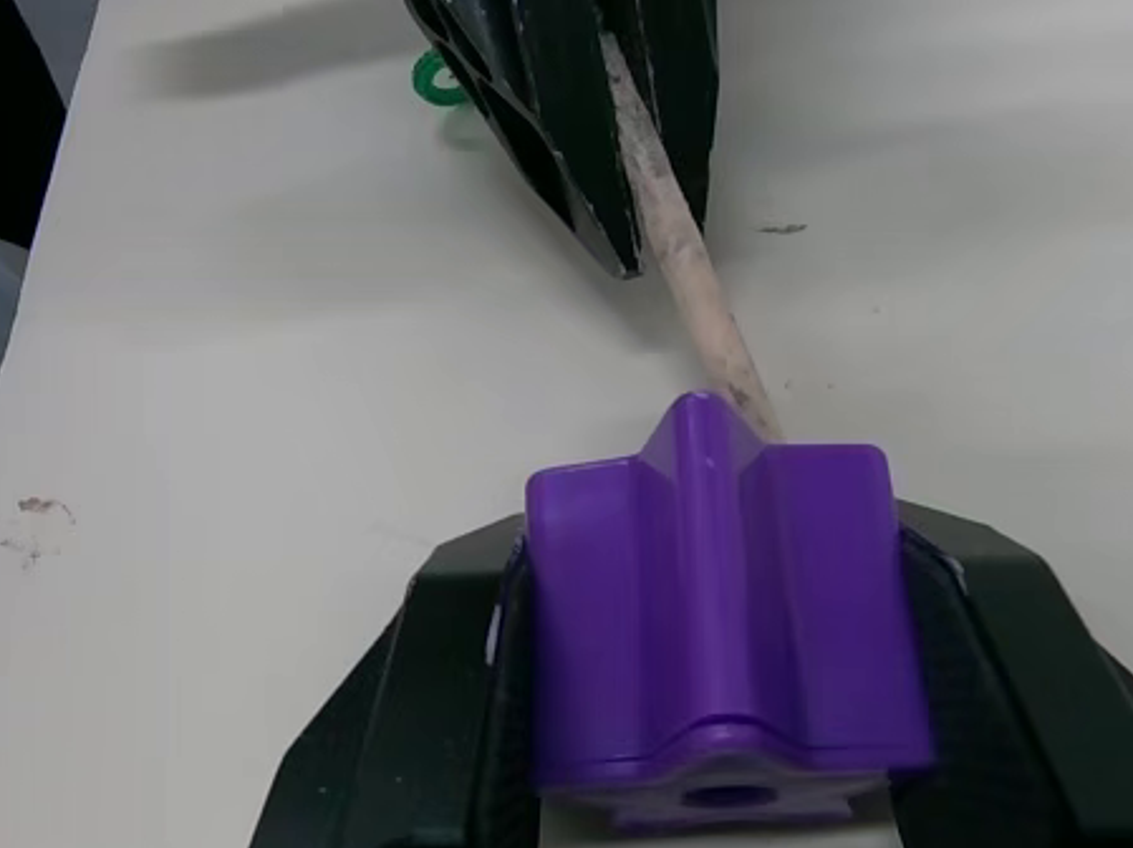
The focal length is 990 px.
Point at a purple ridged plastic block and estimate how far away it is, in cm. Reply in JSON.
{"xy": [725, 632], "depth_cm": 7.0}
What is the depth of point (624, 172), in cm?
10.3
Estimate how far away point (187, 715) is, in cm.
9.9
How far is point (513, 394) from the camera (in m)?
0.114
